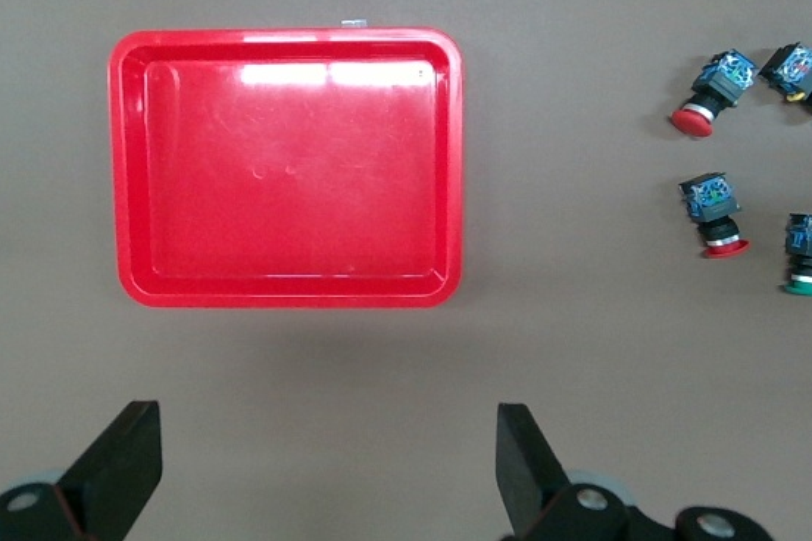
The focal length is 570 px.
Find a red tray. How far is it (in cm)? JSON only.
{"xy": [289, 160], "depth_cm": 56.4}
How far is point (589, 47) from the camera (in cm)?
54.7
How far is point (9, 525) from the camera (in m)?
0.097
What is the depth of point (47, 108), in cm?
56.5
